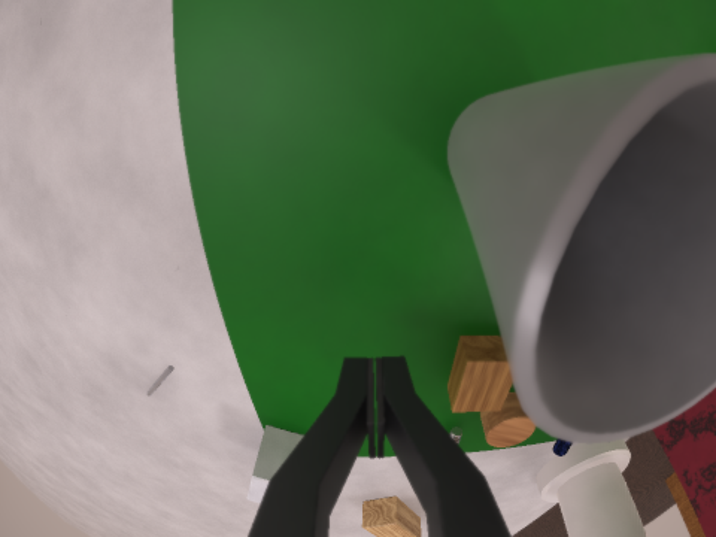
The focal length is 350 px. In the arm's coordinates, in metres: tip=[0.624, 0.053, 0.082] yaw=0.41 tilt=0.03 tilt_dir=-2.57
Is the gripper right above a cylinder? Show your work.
Cylinder: pixel (507, 424)
Going straight down, the gripper lands at: (376, 308)
Error right in the picture ≈ 0.074 m
Error up in the picture ≈ -0.067 m
Picture right, in the arm's axes = (cos(yaw), sin(yaw)) = (cos(0.41), sin(0.41)) = (0.917, 0.399)
Picture up, in the arm's axes = (-sin(yaw), cos(yaw)) = (-0.399, 0.917)
Move = error right × picture right + error up × picture up = 0.074 × (0.917, 0.399) + (-0.067) × (-0.399, 0.917) = (0.095, -0.032) m
Target = tip + move = (0.624, 0.053) + (0.095, -0.032) = (0.719, 0.021) m
Distance to move = √(0.095² + (-0.032)²) = 0.100 m
Lined up (within 0.02 m)? 0.100 ≥ 0.02, so no
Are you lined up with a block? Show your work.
Block: pixel (479, 375)
Going straight down, the gripper lands at: (376, 308)
Error right in the picture ≈ 0.049 m
Error up in the picture ≈ -0.026 m
Picture right, in the arm's axes = (cos(yaw), sin(yaw)) = (cos(0.41), sin(0.41)) = (0.917, 0.399)
Picture up, in the arm's axes = (-sin(yaw), cos(yaw)) = (-0.399, 0.917)
Move = error right × picture right + error up × picture up = 0.049 × (0.917, 0.399) + (-0.026) × (-0.399, 0.917) = (0.055, -0.004) m
Target = tip + move = (0.624, 0.053) + (0.055, -0.004) = (0.679, 0.049) m
Distance to move = √(0.055² + (-0.004)²) = 0.055 m
Lined up (within 0.02 m)? 0.055 ≥ 0.02, so no
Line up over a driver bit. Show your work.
Driver bit: pixel (160, 381)
Going straight down, the gripper lands at: (376, 308)
Error right in the picture ≈ -0.141 m
Error up in the picture ≈ -0.060 m
Picture right, in the arm's axes = (cos(yaw), sin(yaw)) = (cos(0.41), sin(0.41)) = (0.917, 0.399)
Picture up, in the arm's axes = (-sin(yaw), cos(yaw)) = (-0.399, 0.917)
Move = error right × picture right + error up × picture up = -0.141 × (0.917, 0.399) + (-0.060) × (-0.399, 0.917) = (-0.105, -0.111) m
Target = tip + move = (0.624, 0.053) + (-0.105, -0.111) = (0.519, -0.058) m
Distance to move = √((-0.105)² + (-0.111)²) = 0.153 m
Lined up before the move (within 0.02 m)? 0.153 ≥ 0.02, so no
